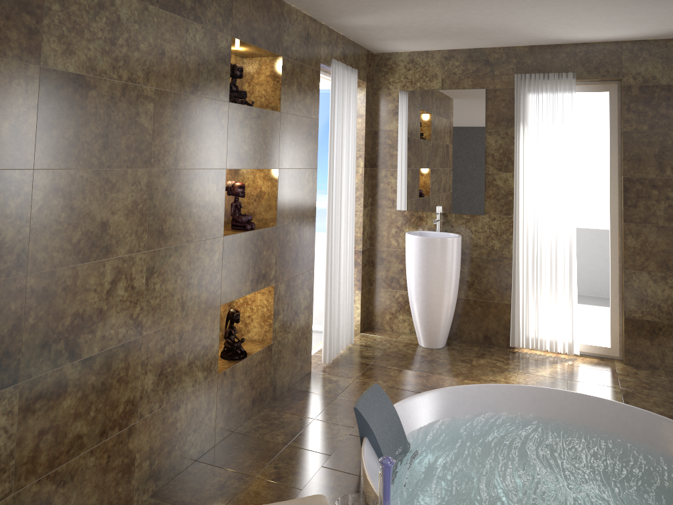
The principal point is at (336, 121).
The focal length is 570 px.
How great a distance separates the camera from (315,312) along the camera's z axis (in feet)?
16.5

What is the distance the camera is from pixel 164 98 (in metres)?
2.57

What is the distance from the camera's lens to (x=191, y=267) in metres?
2.76

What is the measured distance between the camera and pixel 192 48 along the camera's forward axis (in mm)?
2768

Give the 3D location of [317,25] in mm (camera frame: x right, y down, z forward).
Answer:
(-136, -695, 4124)

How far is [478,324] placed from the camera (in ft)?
15.6

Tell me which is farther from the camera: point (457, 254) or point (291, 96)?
point (457, 254)

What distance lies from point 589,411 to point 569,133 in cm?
212

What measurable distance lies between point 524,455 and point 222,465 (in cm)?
147

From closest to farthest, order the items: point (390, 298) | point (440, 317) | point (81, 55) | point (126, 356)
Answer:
point (81, 55), point (126, 356), point (440, 317), point (390, 298)

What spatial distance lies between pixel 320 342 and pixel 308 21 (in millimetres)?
2659

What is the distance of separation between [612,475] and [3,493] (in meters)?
2.51

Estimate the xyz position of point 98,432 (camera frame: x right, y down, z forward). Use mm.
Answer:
(-927, 1213, 2216)

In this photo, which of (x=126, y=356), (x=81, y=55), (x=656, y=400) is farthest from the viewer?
(x=656, y=400)

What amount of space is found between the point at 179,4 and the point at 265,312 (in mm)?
1954

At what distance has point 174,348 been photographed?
2637mm

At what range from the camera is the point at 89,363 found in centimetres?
217

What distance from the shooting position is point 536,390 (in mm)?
3291

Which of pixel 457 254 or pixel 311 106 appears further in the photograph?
pixel 457 254

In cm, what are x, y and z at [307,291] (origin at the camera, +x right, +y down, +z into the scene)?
(-20, 118, 396)

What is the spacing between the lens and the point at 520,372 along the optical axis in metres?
4.11

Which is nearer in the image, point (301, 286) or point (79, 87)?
point (79, 87)

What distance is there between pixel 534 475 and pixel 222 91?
2.36m
